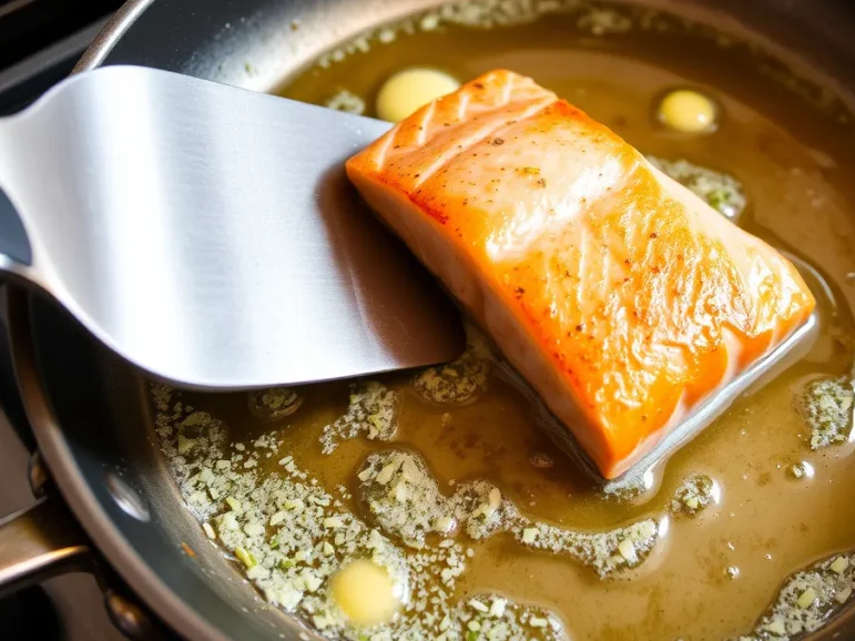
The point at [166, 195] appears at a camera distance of 31.3 cm.
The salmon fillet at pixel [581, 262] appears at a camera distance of 30.8 cm.
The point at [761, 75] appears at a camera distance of 40.2 cm.
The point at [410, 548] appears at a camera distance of 31.2 cm.
